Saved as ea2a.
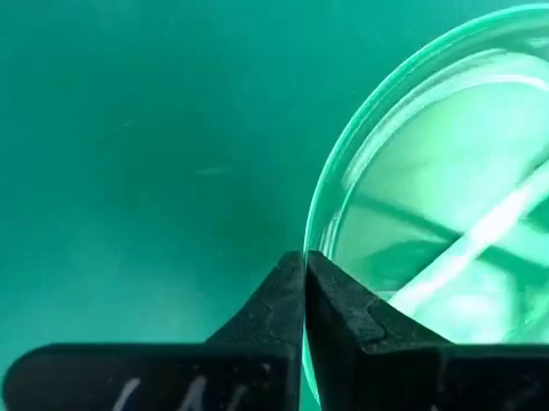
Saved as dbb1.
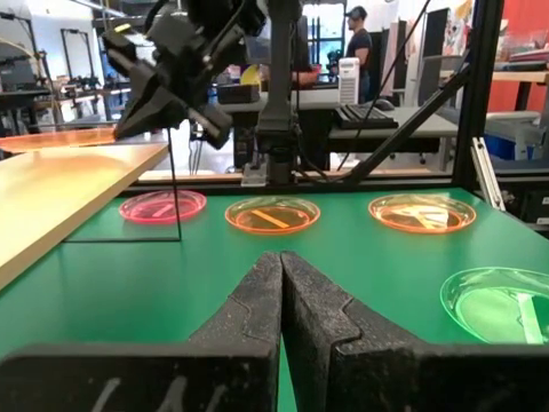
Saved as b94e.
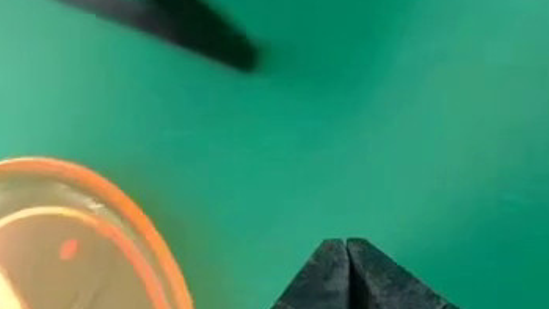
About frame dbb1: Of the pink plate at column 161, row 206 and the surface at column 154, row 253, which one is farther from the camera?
pink plate at column 161, row 206
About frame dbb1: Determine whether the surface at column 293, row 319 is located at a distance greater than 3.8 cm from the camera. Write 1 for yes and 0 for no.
1
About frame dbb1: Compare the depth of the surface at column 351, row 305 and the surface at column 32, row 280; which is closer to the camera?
surface at column 351, row 305
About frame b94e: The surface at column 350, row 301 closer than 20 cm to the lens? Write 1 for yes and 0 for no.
1
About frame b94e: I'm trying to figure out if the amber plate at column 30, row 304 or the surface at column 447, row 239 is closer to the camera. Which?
surface at column 447, row 239
